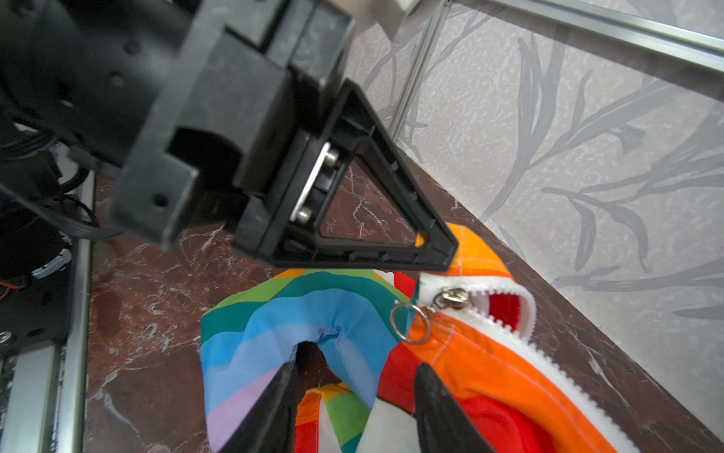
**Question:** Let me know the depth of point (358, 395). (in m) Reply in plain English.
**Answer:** The distance between the lens and point (358, 395) is 0.194 m.

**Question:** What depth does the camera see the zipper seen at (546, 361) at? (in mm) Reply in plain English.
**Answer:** The camera is separated from the zipper seen at (546, 361) by 103 mm.

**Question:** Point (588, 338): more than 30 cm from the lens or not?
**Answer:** Yes

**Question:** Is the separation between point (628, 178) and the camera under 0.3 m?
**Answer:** No

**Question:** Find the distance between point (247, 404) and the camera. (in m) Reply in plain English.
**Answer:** Measured from the camera, point (247, 404) is 0.214 m away.

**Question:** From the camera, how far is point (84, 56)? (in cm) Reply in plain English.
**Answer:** Point (84, 56) lies at roughly 6.7 cm from the camera.

